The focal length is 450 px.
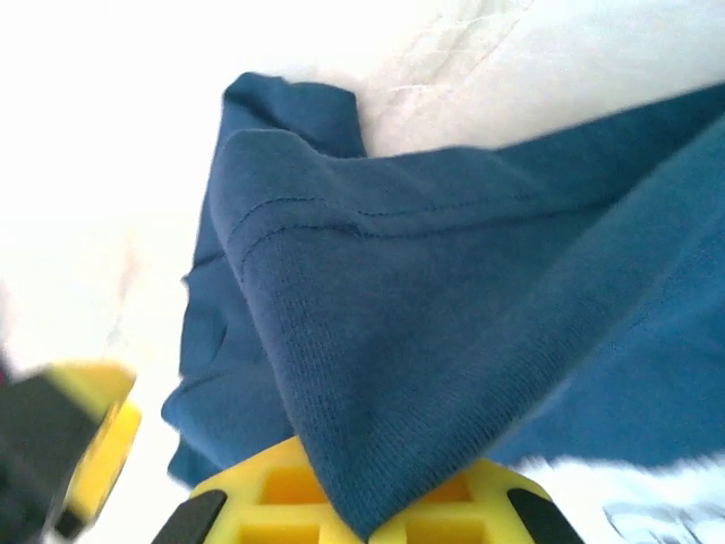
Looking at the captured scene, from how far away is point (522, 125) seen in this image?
0.611 ft

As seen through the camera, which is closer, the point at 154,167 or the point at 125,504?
the point at 154,167

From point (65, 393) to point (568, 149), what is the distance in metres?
0.236

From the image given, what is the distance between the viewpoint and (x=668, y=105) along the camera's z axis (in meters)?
0.162

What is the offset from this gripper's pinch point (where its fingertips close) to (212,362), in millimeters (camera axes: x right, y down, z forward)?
(-90, 19, 178)

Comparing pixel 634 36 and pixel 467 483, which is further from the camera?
pixel 634 36

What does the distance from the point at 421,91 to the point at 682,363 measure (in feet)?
0.509

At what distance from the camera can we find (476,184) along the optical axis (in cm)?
17.7

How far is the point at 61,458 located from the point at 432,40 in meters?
0.234

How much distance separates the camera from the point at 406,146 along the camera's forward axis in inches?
8.20

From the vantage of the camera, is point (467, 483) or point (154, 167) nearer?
point (467, 483)

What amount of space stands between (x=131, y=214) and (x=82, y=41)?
10.8 centimetres

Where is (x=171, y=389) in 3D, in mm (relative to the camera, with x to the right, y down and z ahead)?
(-136, 84, 324)

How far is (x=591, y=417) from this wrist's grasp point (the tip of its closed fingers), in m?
0.146

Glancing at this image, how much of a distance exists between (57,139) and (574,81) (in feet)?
1.050

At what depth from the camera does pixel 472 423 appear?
0.076 m

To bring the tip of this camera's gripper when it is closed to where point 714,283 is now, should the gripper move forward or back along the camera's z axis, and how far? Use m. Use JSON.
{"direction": "forward", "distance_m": 0.059}

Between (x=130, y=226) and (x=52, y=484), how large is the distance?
0.171 meters

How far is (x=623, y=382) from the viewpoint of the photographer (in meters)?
0.184

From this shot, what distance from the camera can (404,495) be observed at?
66 mm

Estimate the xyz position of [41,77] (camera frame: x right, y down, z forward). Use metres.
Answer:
(-0.210, -0.130, 0.293)

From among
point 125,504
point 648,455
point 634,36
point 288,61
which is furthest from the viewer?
point 125,504

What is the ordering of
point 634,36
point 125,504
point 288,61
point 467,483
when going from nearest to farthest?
point 467,483, point 634,36, point 288,61, point 125,504

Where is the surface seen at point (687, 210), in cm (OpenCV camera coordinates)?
(9.8, -1.9, 13.1)

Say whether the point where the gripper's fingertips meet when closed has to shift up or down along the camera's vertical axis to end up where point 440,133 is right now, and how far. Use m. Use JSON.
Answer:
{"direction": "up", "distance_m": 0.098}

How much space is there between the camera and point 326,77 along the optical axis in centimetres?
21.5

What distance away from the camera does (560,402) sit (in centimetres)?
19.7
